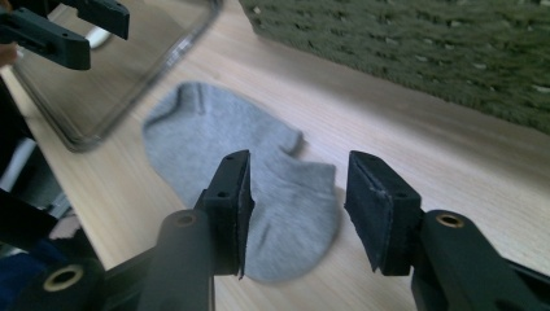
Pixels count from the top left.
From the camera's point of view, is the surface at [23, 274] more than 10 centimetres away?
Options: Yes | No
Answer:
Yes
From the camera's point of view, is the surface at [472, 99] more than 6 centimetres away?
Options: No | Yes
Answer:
Yes
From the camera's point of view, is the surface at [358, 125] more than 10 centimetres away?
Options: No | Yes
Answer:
Yes
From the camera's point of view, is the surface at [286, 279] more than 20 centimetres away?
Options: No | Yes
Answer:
No
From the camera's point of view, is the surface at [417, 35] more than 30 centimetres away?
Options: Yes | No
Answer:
No
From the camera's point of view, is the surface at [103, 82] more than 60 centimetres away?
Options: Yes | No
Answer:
No
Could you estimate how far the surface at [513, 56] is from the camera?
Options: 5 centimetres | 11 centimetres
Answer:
11 centimetres
